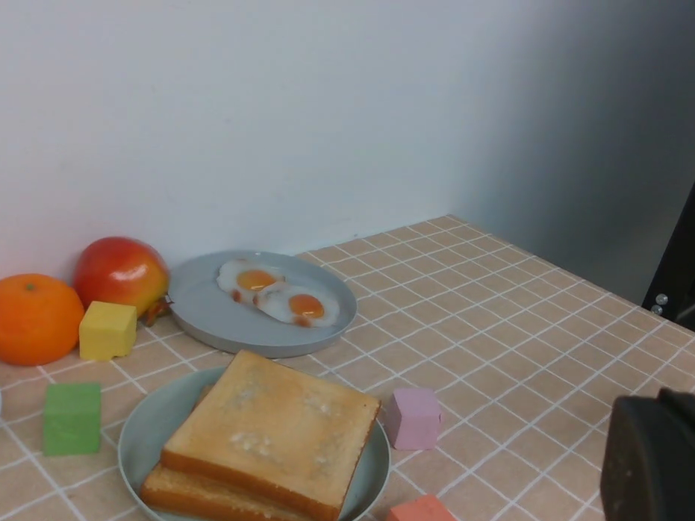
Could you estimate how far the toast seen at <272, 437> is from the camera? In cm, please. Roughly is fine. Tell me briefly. The estimated depth of the toast seen at <272, 437> from the camera is 45 cm.
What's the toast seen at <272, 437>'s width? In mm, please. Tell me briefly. The true width of the toast seen at <272, 437> is 113 mm.
